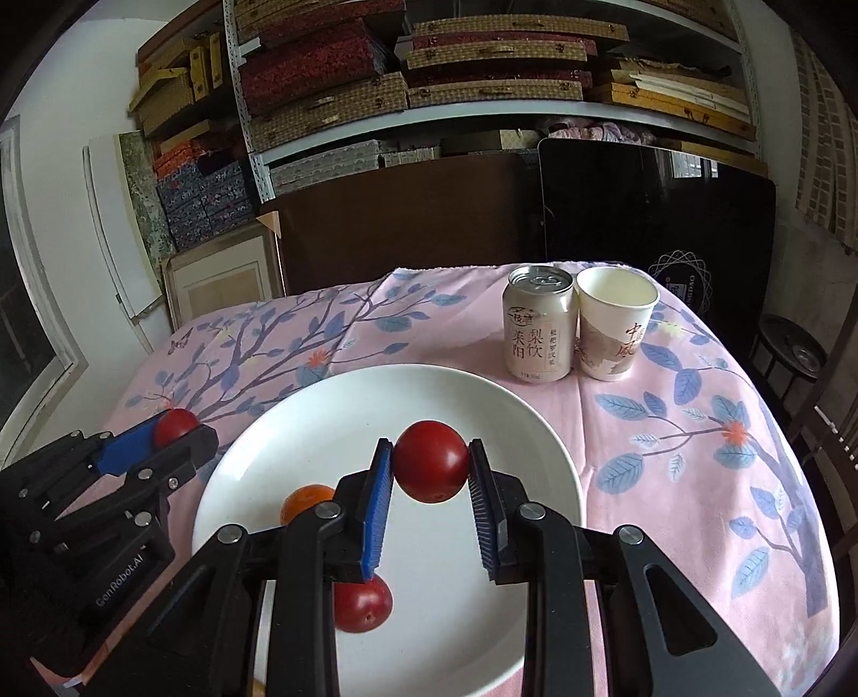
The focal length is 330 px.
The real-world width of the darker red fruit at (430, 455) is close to 2.9 centimetres.
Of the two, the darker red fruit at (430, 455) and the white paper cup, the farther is the white paper cup.
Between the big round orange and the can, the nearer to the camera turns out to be the big round orange.
